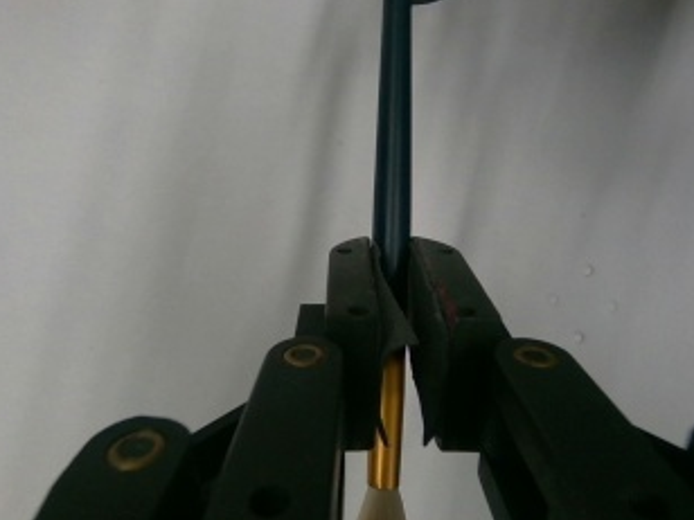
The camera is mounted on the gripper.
- camera to the point at (x=388, y=489) distance pls
Report lengths in cm.
- That's 9.4 cm.
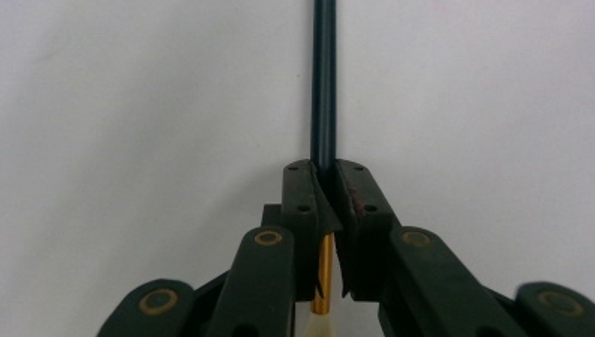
- camera to the point at (x=585, y=271) distance pls
Report lengths in cm.
- That's 12.1 cm.
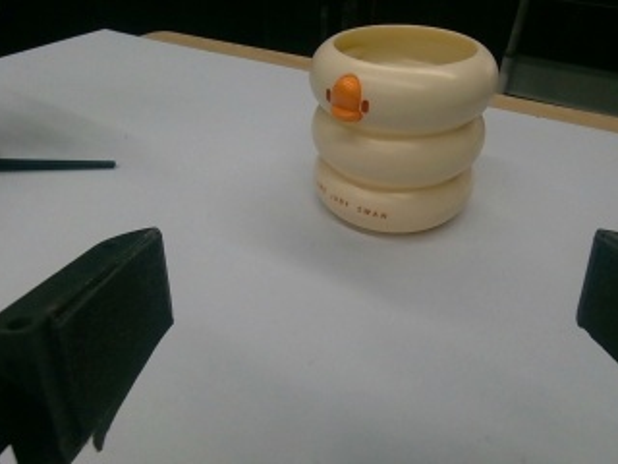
- camera to the point at (x=178, y=87) distance pls
Report lengths in cm.
- That's 45.3 cm.
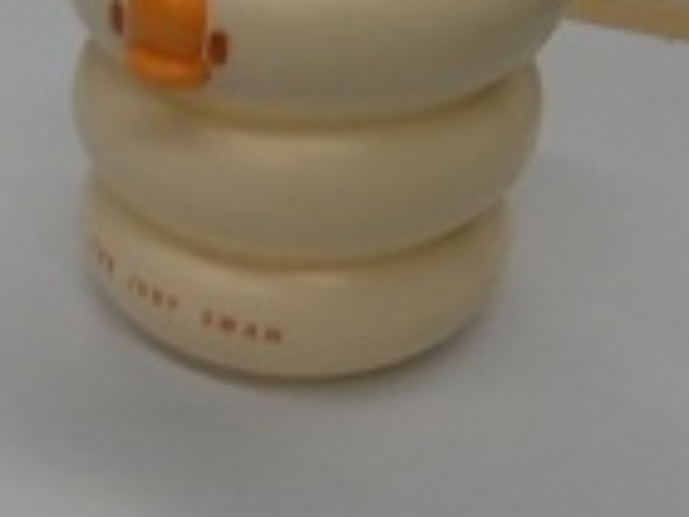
- camera to the point at (x=440, y=253) distance pls
Report lengths in cm.
- That's 23.3 cm.
